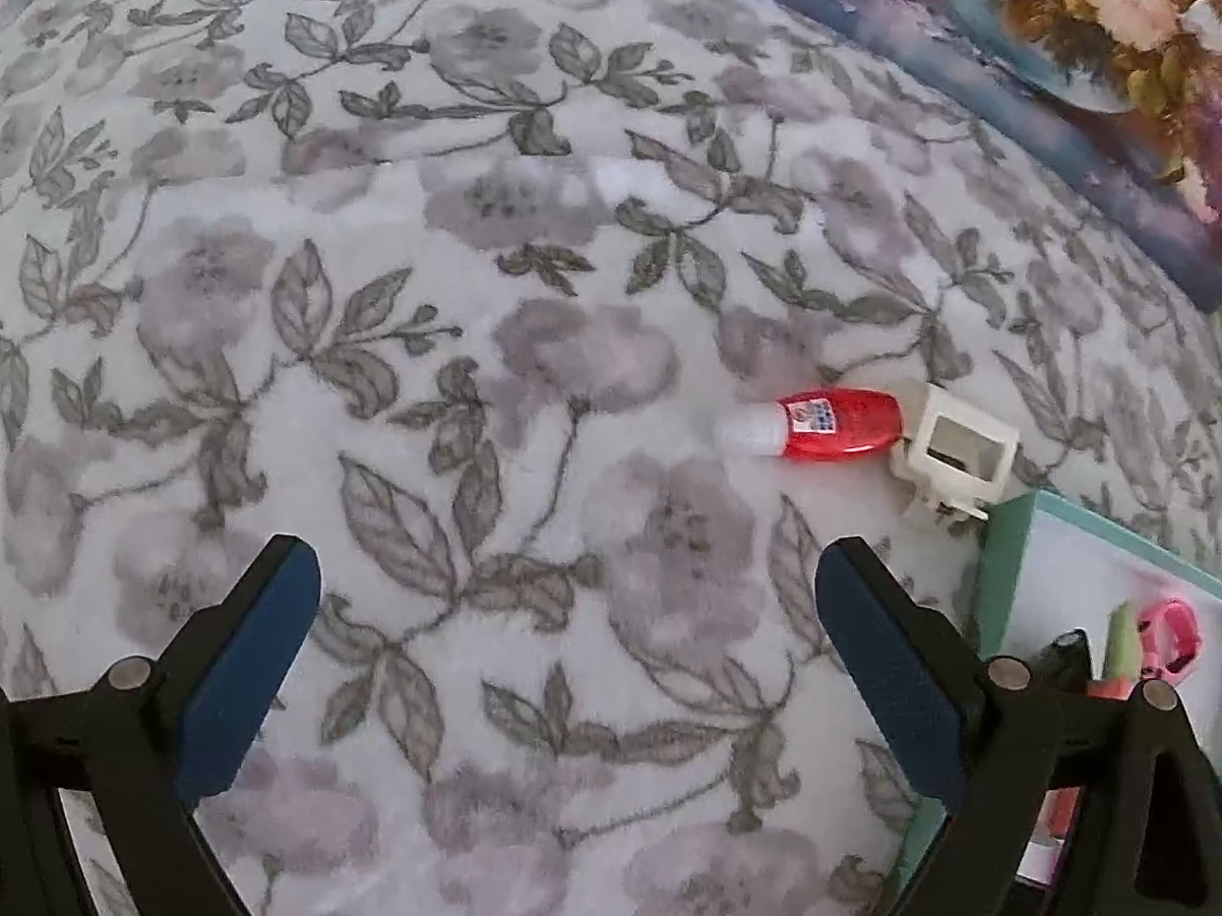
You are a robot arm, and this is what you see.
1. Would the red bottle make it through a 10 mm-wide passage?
No
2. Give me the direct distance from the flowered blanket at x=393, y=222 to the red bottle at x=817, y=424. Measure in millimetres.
Approximately 183 mm
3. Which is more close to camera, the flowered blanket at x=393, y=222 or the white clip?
The white clip
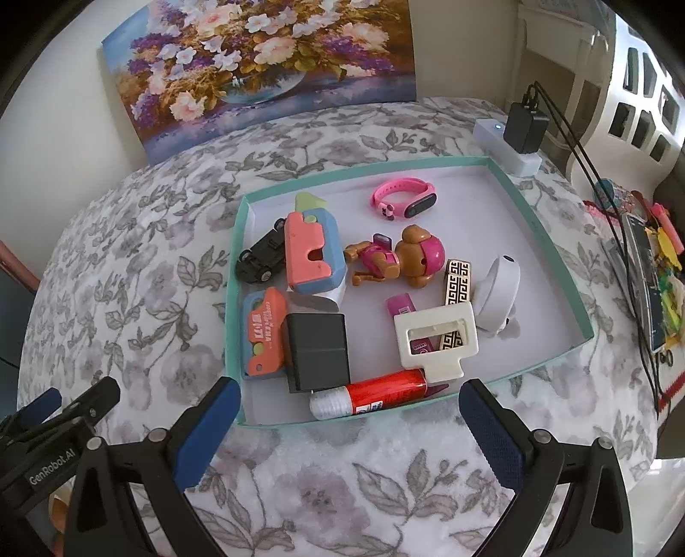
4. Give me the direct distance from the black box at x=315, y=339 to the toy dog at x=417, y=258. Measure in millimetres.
Approximately 94 mm
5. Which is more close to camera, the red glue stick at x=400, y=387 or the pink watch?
The red glue stick
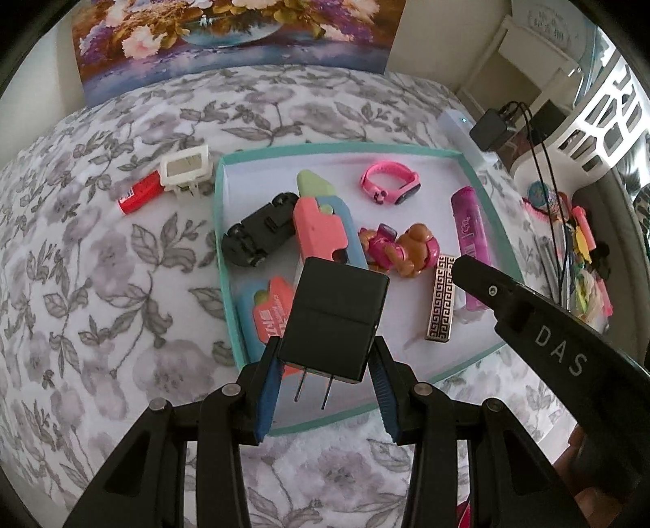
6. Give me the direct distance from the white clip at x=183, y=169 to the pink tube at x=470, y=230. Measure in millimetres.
Approximately 243 mm
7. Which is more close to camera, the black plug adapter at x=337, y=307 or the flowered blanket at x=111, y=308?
The black plug adapter
